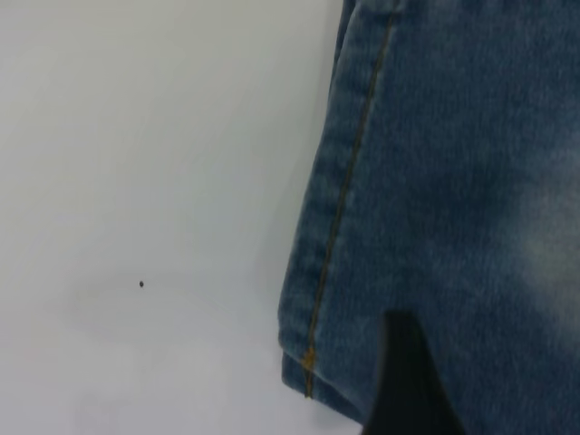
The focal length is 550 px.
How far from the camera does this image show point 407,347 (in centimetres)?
10.7

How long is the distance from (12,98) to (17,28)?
36mm

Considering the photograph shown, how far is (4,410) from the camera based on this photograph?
25.3 centimetres

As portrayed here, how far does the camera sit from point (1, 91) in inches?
11.35

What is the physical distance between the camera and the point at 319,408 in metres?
0.211

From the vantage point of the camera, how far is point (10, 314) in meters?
0.262

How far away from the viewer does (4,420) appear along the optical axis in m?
0.253

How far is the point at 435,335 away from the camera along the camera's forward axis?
0.184 metres

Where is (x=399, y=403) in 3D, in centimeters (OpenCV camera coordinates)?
(1.6, 2.9, 8.8)

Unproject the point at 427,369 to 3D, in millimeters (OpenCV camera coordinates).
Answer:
(23, 26, 100)

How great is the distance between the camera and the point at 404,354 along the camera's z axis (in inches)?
4.10

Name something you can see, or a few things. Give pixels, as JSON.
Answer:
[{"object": "hem", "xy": [313, 300]}]
